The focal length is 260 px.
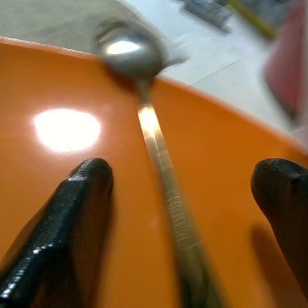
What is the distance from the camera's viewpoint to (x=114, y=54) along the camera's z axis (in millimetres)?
149

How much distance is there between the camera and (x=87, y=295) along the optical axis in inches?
3.02

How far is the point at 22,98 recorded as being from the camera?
12.5cm

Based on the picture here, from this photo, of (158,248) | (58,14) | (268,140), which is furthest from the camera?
(58,14)

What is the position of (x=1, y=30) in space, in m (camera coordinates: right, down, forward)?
(-0.093, -0.075, 0.158)

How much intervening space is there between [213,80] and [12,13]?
0.465 feet

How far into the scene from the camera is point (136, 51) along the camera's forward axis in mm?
150

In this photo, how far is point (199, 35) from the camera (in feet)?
0.71

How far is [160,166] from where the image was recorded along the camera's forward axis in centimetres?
11.9

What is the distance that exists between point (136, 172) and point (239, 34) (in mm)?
189

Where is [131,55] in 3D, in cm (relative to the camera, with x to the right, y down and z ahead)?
(-1.3, -5.7, 14.8)

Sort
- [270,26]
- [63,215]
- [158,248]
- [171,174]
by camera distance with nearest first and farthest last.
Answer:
1. [63,215]
2. [158,248]
3. [171,174]
4. [270,26]

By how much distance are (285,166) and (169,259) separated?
0.05 meters

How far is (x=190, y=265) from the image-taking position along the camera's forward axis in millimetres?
91

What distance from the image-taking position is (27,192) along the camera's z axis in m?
0.10

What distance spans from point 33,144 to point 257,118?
0.13m

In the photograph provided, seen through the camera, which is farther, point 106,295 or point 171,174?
point 171,174

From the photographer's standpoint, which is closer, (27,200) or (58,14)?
(27,200)

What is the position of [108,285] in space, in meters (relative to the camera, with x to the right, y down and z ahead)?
(-0.015, 0.043, 0.085)

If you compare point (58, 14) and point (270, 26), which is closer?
point (58, 14)

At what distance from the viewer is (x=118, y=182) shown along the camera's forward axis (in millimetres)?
112

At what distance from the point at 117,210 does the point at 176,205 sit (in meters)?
0.02

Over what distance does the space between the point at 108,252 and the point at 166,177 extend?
4.0 cm
